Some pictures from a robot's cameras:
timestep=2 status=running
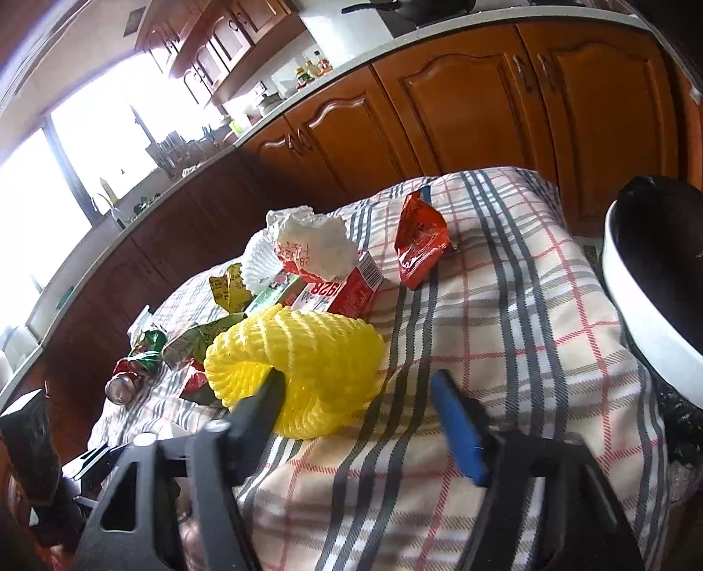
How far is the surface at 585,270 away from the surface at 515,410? They're about 4 inches apart.
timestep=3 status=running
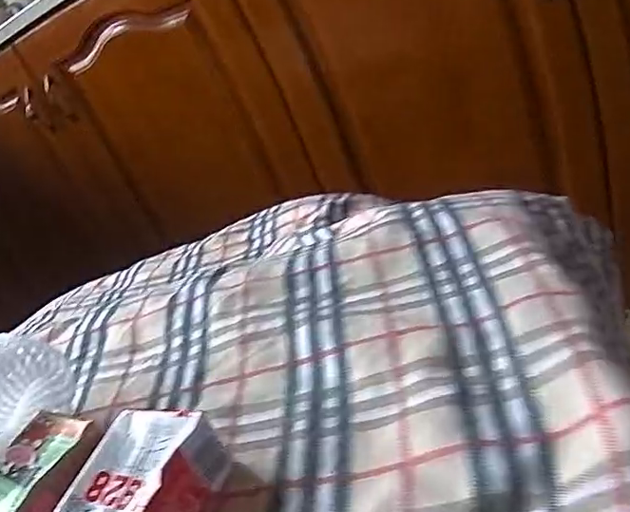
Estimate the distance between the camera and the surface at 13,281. 53 inches or so.
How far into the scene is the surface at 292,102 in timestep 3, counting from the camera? Its depth is about 35 inches.
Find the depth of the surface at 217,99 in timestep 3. Roughly 36 inches from the viewpoint.
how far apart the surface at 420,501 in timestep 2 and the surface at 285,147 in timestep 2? About 49 inches apart.
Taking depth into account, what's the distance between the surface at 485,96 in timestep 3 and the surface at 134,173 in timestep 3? ~25 inches
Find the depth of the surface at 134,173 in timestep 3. Maybe 42 inches.
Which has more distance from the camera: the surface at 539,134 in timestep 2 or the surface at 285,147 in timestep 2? The more distant is the surface at 285,147 in timestep 2.
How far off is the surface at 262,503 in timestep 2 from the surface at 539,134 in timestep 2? Somewhere around 35 inches.
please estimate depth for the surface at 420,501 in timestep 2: 4 inches from the camera.
